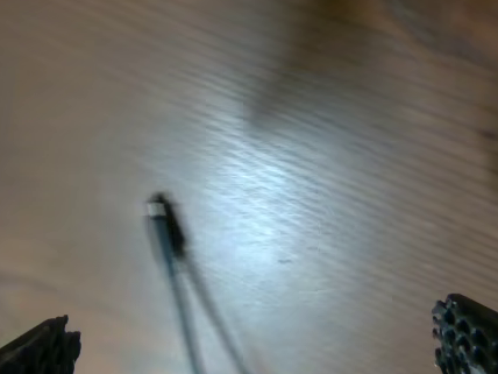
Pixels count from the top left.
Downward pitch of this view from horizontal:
59 degrees
